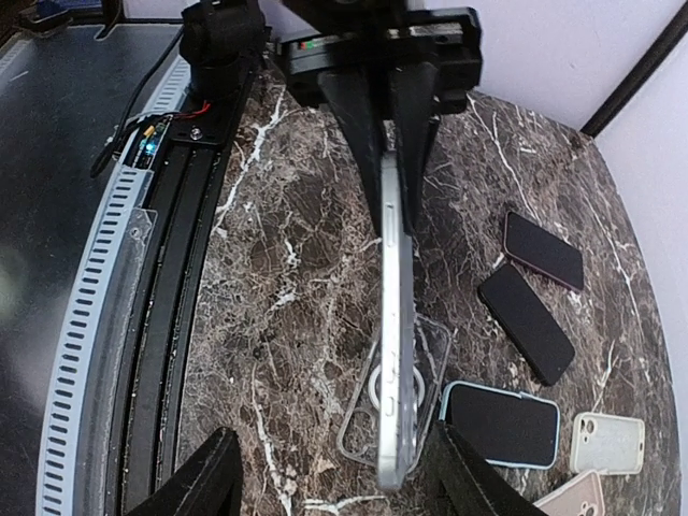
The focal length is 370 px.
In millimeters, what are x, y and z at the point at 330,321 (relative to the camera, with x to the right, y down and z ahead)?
(-3, 58, 338)

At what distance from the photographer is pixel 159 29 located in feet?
1.628

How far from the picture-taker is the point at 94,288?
11.71 inches

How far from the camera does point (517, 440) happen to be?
307mm

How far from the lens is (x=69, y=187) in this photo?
33.5 centimetres

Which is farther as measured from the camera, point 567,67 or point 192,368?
point 567,67

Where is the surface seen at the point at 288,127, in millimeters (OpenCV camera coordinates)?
(-57, -165, 441)

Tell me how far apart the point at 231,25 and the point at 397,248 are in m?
0.330

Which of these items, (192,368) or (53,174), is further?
(53,174)

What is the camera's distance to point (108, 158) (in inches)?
14.19

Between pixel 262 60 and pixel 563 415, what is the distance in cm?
62.5

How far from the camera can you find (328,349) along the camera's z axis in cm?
32.6

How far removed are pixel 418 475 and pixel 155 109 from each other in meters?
0.508

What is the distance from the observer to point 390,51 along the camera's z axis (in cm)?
14.2

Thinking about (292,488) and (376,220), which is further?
(292,488)

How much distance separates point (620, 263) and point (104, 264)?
715 millimetres

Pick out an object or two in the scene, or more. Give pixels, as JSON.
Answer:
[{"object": "clear case", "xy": [430, 349]}]

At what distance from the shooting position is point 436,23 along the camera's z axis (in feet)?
0.461
